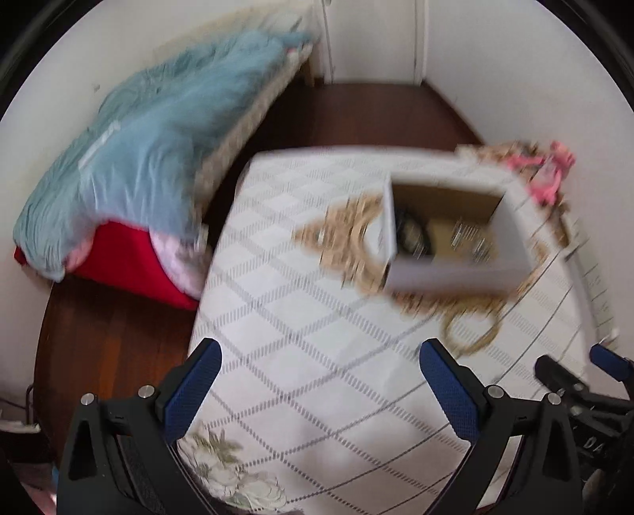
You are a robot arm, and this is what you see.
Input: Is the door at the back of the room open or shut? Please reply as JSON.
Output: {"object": "door", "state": "shut"}
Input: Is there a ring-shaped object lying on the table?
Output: Yes, a tan ring-shaped object is lying on the table.
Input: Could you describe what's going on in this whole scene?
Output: A robot's dark grippers with blue pads reach over a table covered in a white cloth with a diamond pattern, where a small box holds a few items. Behind it are a bed with blue bedding, a dark wooden floor and white walls. A pink item lies near the table's far right edge.
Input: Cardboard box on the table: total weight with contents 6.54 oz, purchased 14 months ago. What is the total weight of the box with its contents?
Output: 6.54 oz
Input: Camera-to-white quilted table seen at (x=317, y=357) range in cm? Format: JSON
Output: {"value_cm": 25}
